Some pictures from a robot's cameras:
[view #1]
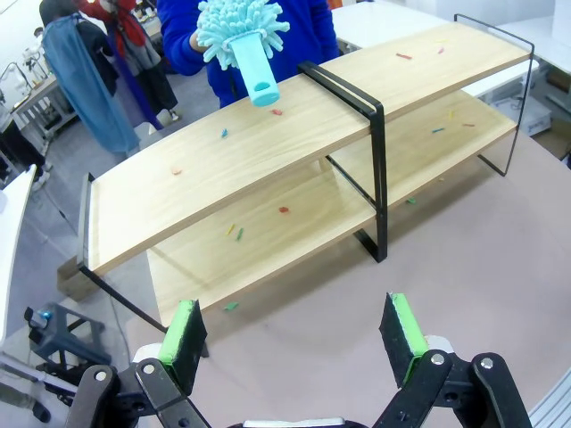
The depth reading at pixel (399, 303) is 12 centimetres.
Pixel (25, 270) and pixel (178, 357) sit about 311 centimetres from each other.
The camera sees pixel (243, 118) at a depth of 46 centimetres.
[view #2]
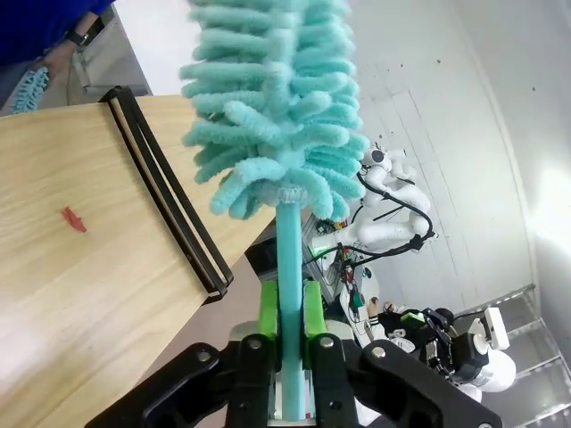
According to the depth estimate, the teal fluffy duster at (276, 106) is 10 centimetres from the camera.
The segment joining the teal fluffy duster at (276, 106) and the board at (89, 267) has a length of 16 centimetres.
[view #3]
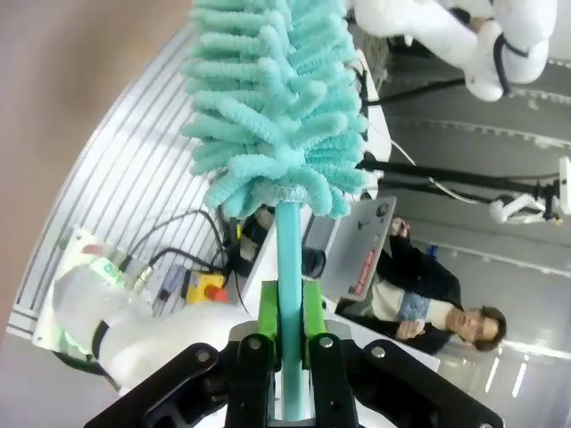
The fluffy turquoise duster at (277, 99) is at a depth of 10 centimetres.
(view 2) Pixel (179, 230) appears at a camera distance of 26 centimetres.
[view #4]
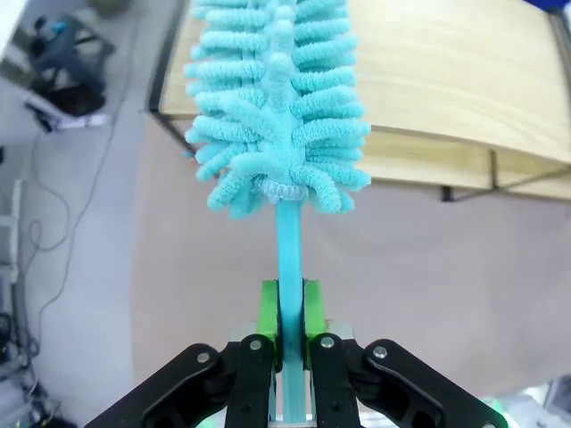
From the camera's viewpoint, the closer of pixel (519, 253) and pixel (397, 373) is pixel (397, 373).
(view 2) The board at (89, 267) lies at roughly 18 centimetres from the camera.
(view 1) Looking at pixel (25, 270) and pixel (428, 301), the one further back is pixel (25, 270).
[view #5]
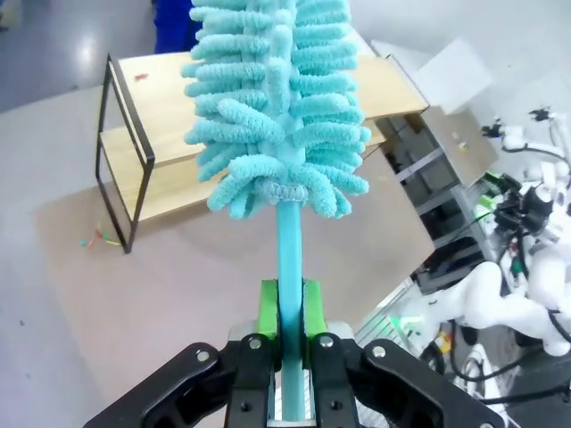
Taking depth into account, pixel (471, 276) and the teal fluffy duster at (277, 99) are 111 centimetres apart.
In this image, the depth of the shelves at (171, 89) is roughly 43 centimetres.
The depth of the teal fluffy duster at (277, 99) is 11 centimetres.
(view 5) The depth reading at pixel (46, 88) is 142 centimetres.
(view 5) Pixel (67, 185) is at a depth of 136 centimetres.
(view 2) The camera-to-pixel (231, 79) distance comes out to 10 centimetres.
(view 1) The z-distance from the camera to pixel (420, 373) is 8 centimetres.
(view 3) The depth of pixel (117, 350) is 35 centimetres.
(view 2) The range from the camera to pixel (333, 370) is 9 centimetres.
